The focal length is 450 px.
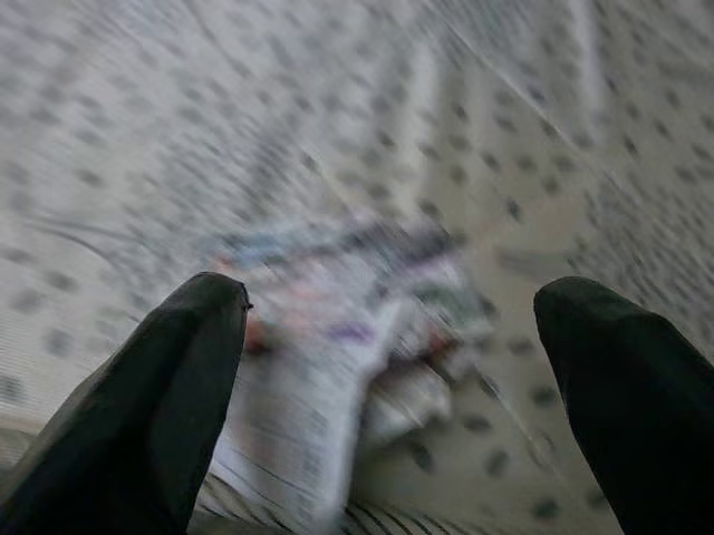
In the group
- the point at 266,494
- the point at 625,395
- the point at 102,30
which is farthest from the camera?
the point at 102,30

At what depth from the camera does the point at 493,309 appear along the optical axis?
5.52 inches

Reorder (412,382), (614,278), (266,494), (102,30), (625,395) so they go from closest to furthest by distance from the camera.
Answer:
(625,395) → (266,494) → (412,382) → (614,278) → (102,30)

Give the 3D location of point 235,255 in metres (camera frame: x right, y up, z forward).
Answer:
(-0.037, 0.003, 0.139)

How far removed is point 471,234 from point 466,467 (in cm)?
7.2

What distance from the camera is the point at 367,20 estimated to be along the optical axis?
0.194m

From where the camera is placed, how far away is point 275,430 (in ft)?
0.350

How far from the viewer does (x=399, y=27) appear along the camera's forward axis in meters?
0.194

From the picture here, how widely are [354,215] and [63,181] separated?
95 mm

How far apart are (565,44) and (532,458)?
0.176 meters

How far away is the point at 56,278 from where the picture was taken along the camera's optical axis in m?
0.133

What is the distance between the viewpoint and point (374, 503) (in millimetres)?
109

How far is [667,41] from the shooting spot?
8.30 inches

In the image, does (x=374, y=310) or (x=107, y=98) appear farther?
(x=107, y=98)

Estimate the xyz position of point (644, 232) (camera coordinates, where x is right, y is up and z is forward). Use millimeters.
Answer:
(103, 12, 162)

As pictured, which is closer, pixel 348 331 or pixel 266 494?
pixel 266 494

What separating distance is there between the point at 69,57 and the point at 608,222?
0.681 ft

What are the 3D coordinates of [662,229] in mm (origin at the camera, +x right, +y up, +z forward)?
(111, 13, 164)

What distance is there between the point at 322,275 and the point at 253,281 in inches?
0.81

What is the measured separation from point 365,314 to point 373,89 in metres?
0.096

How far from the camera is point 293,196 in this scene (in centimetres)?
15.2

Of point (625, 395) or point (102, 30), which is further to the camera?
point (102, 30)

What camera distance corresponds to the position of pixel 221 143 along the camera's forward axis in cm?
15.9
